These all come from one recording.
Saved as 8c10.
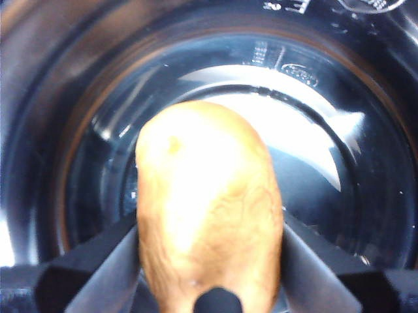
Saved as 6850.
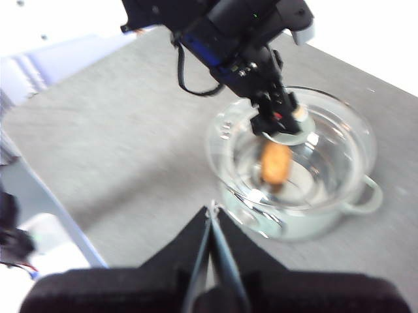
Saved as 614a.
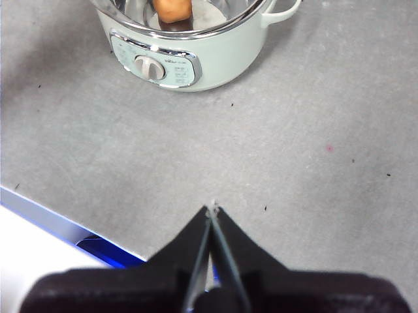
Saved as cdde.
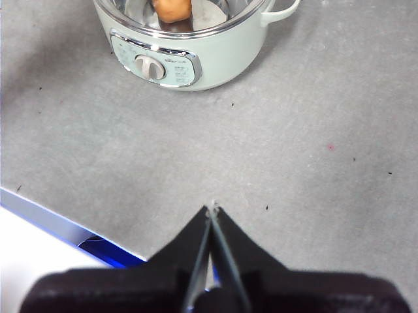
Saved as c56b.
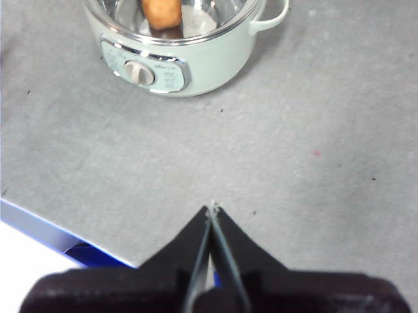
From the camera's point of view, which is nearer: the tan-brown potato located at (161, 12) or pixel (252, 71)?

the tan-brown potato located at (161, 12)

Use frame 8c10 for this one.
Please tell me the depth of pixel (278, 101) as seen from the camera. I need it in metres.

0.182 metres

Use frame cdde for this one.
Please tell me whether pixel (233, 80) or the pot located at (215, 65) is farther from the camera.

pixel (233, 80)

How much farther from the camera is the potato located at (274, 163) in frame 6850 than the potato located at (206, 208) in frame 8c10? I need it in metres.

0.441 metres

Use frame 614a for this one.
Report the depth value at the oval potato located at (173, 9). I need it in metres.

0.403 metres

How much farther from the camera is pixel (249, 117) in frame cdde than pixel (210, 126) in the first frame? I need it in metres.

0.361 metres

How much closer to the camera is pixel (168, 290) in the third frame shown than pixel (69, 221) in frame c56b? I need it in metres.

0.347 metres

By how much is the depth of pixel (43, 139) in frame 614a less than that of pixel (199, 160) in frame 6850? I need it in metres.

0.224 metres

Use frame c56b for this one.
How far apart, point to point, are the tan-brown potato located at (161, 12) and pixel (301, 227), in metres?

0.354 metres

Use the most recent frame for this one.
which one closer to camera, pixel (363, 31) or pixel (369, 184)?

pixel (369, 184)

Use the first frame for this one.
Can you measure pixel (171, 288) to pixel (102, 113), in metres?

0.103 metres

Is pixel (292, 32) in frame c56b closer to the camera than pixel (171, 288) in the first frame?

nope

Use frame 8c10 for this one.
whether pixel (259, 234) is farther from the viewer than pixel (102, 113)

nope

